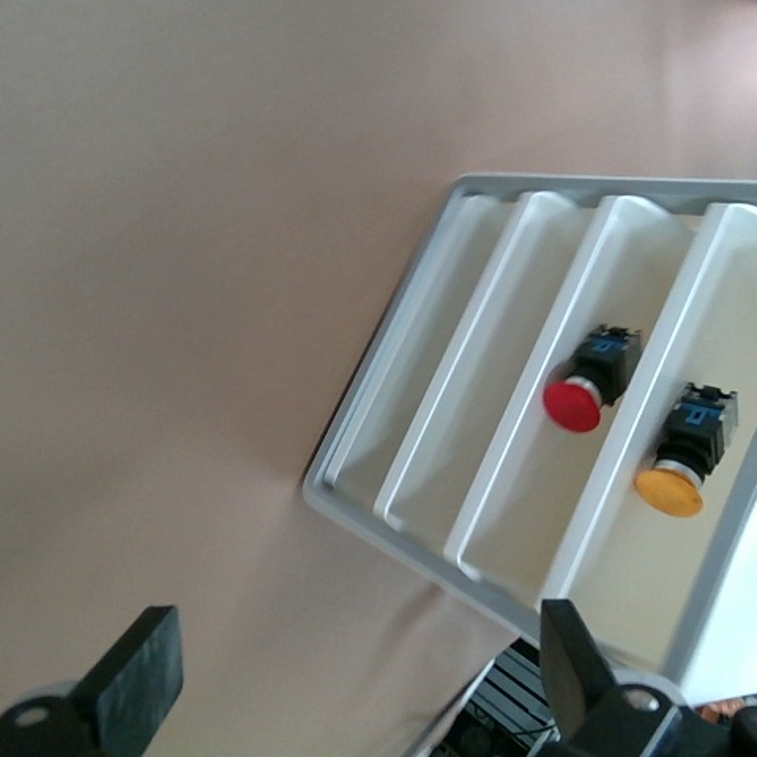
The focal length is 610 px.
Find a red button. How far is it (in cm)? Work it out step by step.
Position in the image: (579, 395)
Endpoints: (544, 406), (601, 406)
Size in pixels = 601 - 544 = 57 px
Physical size: about 3.5 cm
Depth = focal length * physical size / size in pixels = 610 * 3.5 / 57 = 37.5 cm
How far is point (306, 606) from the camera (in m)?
0.522
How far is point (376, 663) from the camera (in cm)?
62.1
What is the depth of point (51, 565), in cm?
35.6
